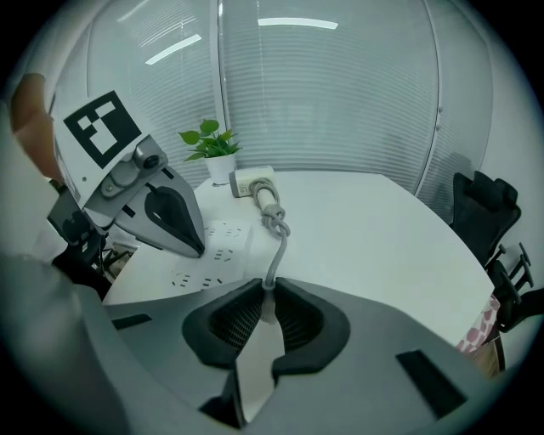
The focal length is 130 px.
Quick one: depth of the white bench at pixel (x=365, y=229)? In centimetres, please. Estimated at 22.9 cm.
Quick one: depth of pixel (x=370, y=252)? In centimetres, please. Estimated at 18.5 cm.
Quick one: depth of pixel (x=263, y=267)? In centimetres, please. Estimated at 18.1 cm.
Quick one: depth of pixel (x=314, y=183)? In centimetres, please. Estimated at 39.9 cm.
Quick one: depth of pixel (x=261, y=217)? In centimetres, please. Estimated at 27.7 cm.
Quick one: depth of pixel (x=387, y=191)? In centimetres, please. Estimated at 35.3 cm.
